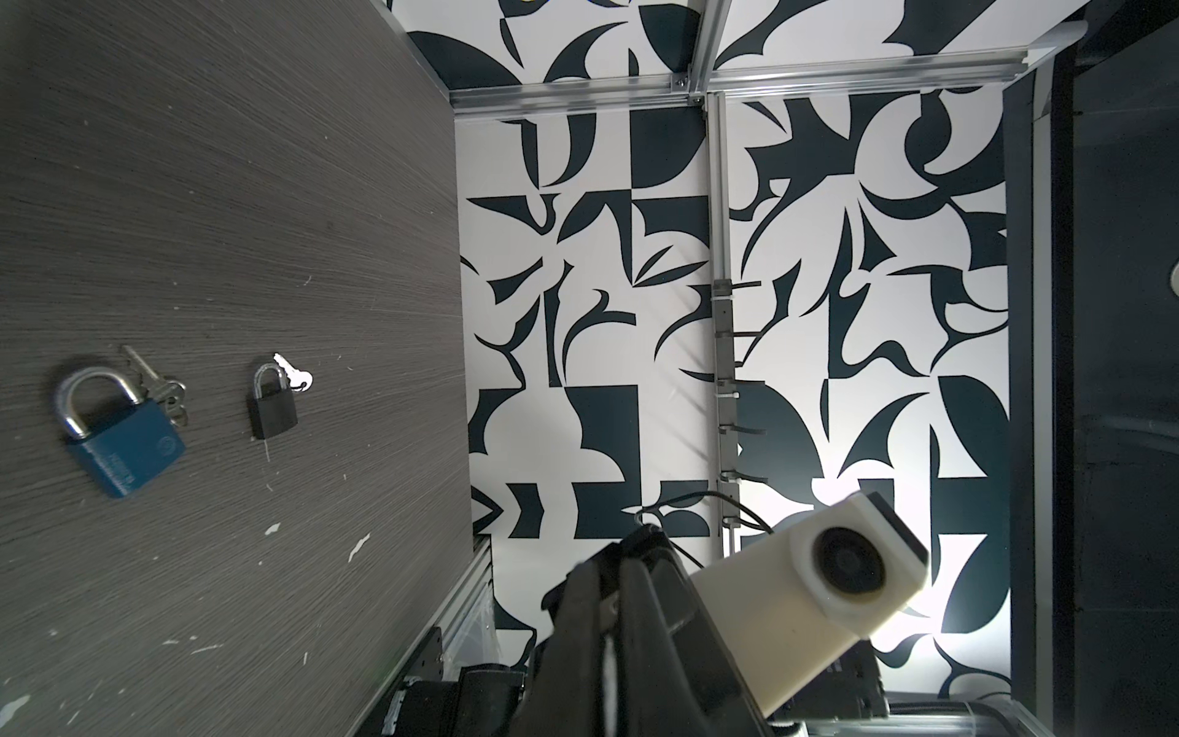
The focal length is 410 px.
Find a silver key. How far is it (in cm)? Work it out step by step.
Location: (293, 376)
Opposite edges: (279, 353), (307, 389)
Size in pixels = sqrt((307 - 279)**2 + (389 - 353)**2) = 46 px
Actual size ~ 3.5 cm
Distance = focal length * actual size / size in pixels = 410 * 3.5 / 46 = 31.2 cm
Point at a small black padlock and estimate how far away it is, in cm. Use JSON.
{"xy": [274, 413], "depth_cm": 31.1}
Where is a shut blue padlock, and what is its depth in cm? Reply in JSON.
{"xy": [124, 440], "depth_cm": 21.7}
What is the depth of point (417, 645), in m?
0.51
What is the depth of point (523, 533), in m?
0.77
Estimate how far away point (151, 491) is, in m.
0.24
